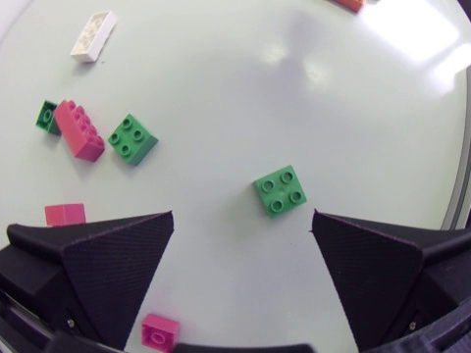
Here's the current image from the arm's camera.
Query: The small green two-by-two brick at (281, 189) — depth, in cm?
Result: roughly 16.3 centimetres
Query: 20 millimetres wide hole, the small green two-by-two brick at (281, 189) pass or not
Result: no
